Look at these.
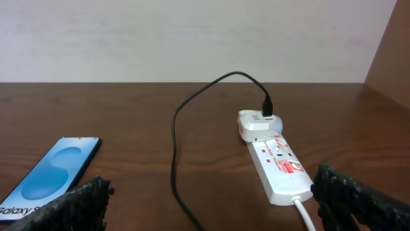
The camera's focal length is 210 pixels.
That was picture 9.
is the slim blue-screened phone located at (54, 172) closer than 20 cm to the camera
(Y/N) N
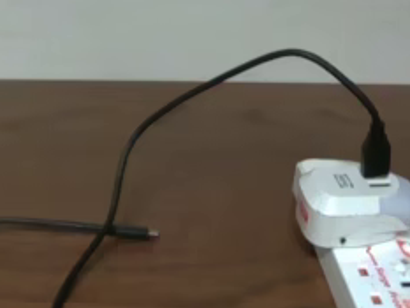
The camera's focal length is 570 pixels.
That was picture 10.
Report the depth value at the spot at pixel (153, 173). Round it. About 46 cm
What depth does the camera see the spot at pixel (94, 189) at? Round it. About 44 cm
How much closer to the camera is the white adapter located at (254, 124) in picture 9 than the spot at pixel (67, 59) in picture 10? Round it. 27 cm
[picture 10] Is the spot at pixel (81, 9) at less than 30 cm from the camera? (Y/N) N
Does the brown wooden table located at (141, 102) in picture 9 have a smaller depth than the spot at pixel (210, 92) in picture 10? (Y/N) Y
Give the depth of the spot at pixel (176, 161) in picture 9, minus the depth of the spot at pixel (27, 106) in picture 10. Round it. -22 cm
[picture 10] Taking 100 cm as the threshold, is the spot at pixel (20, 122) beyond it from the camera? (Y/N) N
